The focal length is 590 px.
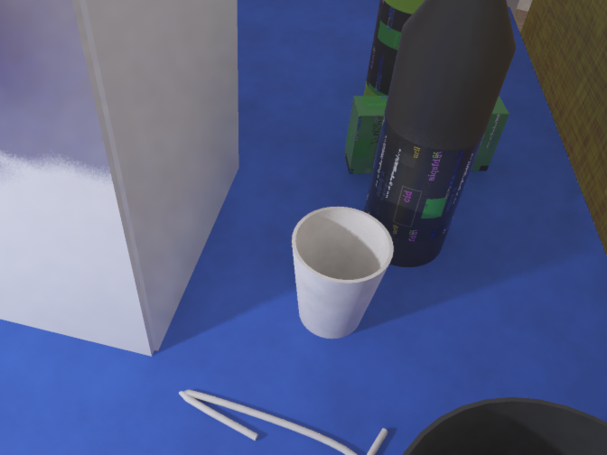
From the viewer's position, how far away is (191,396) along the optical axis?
49.2 cm

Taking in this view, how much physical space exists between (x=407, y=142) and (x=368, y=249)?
3.93 inches

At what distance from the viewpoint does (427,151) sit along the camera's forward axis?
1.643 feet

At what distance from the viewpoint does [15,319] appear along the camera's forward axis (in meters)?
0.53

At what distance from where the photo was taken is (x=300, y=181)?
689mm

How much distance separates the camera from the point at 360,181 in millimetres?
696

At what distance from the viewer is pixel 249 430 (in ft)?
1.56

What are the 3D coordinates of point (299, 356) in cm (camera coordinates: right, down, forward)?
(-0.4, 11.5, 53.2)

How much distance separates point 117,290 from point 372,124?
0.34m

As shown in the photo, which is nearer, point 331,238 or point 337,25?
point 331,238

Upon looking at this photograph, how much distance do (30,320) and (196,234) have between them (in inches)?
6.67

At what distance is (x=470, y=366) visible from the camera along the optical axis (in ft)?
1.77

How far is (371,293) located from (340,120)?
1.094ft

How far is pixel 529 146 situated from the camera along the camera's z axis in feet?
2.50

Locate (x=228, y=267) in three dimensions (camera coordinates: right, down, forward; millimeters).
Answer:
(-75, 40, 594)

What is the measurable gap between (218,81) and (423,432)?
0.34 m

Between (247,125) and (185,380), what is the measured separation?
1.181 feet

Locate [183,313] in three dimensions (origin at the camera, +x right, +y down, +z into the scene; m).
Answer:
(-0.113, 0.081, 0.553)

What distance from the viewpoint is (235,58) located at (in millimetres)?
581
